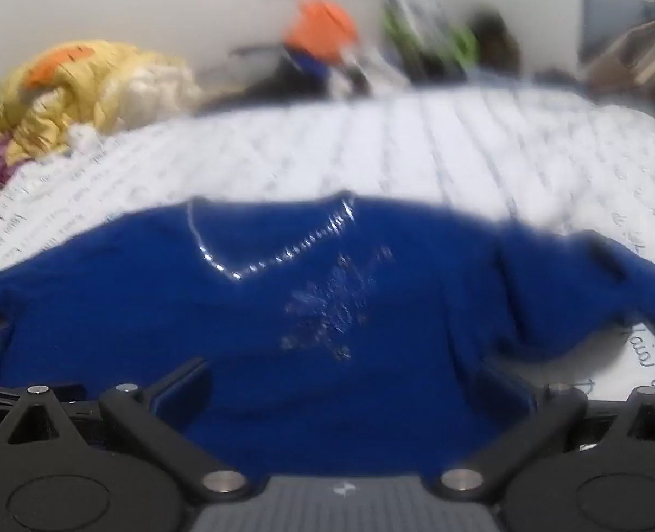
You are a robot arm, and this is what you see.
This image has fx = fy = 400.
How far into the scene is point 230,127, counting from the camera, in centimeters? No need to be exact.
72 cm
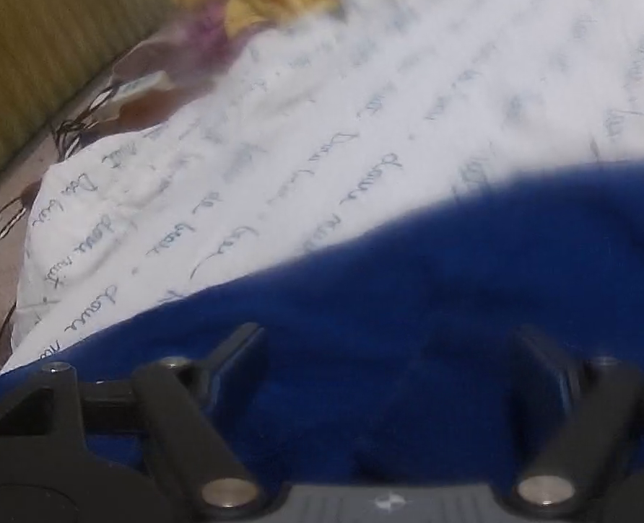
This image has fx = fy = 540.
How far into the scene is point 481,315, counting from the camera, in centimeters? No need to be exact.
20 cm
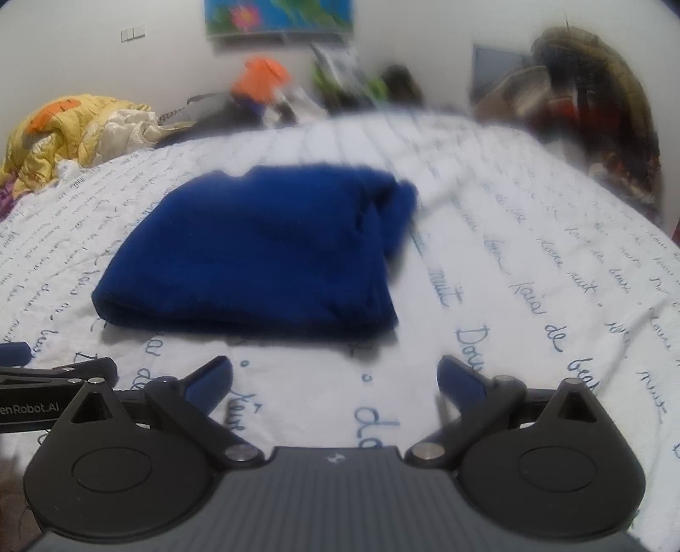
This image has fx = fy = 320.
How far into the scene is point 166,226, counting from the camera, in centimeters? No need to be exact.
22 cm
